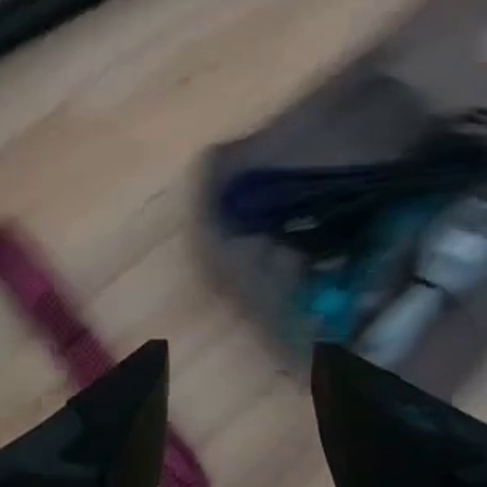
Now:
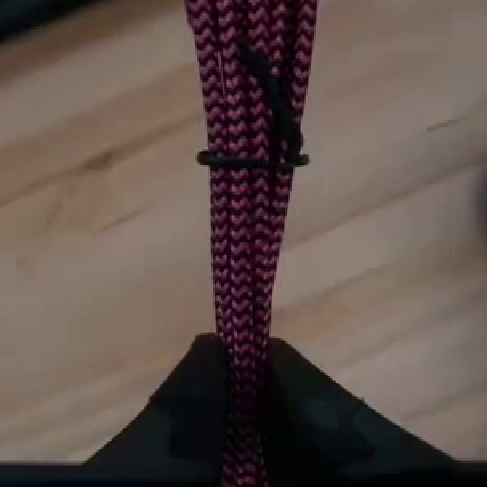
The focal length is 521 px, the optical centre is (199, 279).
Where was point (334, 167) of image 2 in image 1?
[71, 260]
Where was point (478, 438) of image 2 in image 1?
[248, 452]
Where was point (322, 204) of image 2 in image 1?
[69, 292]
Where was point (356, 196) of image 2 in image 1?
[96, 279]
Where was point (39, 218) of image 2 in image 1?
out of view
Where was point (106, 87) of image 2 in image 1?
out of view
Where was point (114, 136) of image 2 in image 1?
out of view
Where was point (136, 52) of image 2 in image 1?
out of view
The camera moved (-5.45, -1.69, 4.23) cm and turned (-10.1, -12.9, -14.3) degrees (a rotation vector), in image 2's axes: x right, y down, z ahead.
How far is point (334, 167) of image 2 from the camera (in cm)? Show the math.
Match in image 1: (71, 260)
Lens distortion: small
Without the rotation = (71, 260) rotated by (10.1, 12.9, 14.3) degrees = (208, 152)
Shift in x = 208 - 334 = -126 px
Pixels from centre = 208 - 199 = 9 px
Depth = (focal length · move right - pixels from centre · move ahead) / shift = (521 · (-5.45) - 9 · 4.23) / (-126) = (-2839.45 - 38.07) / (-126) = -2877.52 / (-126) = 22.8 cm
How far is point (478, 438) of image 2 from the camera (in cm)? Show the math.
Match in image 1: (248, 452)
Lens distortion: small
Without the rotation = (248, 452) rotated by (10.1, 12.9, 14.3) degrees = (331, 381)
Shift in x = 331 - 478 = -147 px
Pixels from centre = 331 - 199 = 132 px
Depth = (focal length · move right - pixels from centre · move ahead) / shift = (521 · (-5.45) - 132 · 4.23) / (-147) = (-2839.45 - 558.36) / (-147) = -3397.81 / (-147) = 23.1 cm
